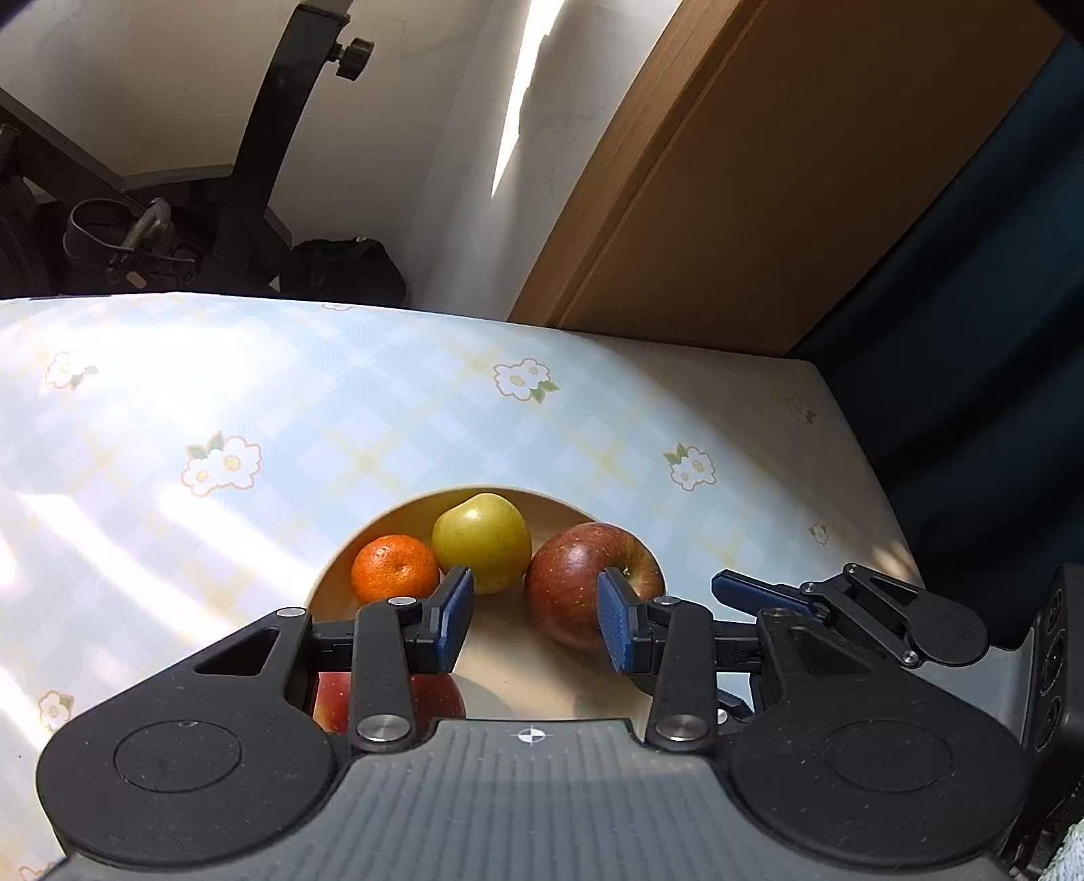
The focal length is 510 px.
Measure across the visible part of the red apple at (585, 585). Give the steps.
True span ~ 6.2 cm
Edge pixels: (540, 631), (635, 536)
Span in the image = sqrt((635 - 540)**2 + (631 - 536)**2) = 134 px
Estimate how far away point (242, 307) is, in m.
0.282
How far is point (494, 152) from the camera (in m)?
0.530
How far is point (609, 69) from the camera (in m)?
0.309
